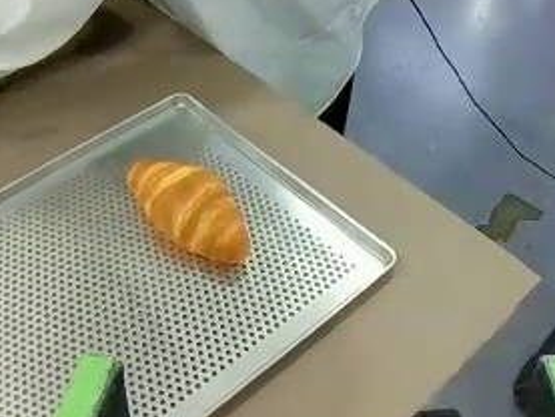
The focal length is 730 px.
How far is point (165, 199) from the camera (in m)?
0.601
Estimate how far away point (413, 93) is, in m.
2.209
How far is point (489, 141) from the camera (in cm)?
207.4
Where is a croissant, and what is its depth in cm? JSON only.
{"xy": [193, 209], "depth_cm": 59.5}
